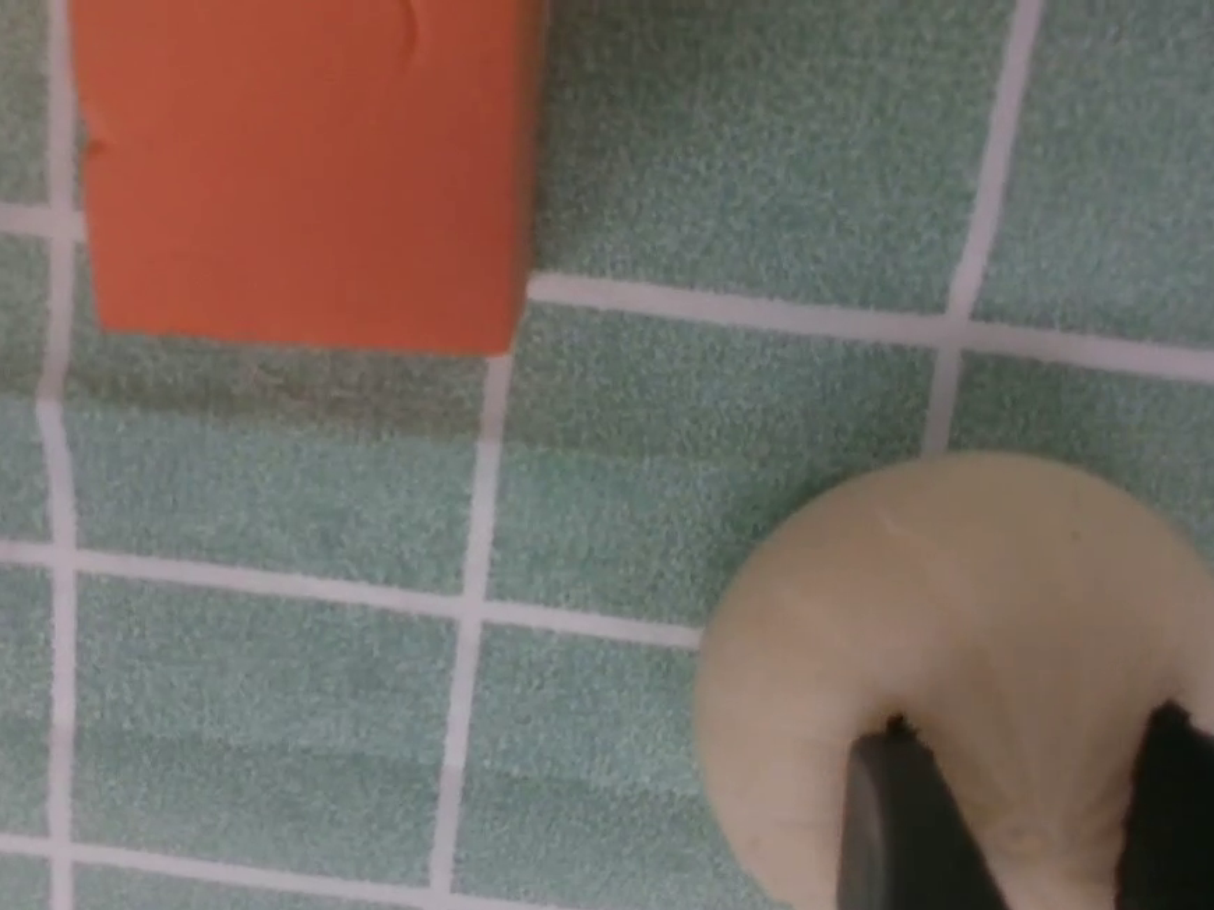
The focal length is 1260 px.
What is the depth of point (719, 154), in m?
0.134
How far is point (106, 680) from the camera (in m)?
0.157
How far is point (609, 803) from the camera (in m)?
0.158
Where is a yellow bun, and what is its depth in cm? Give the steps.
Pixel: (977, 598)
Opposite edges: (749, 559), (1123, 814)
Apparent span = √((1123 - 749)² + (814 - 559)²) = 453 px
Real span ≈ 4.3 cm
Depth = focal length · real span / apparent span = 1260 · 4.3 / 453 = 12.0 cm
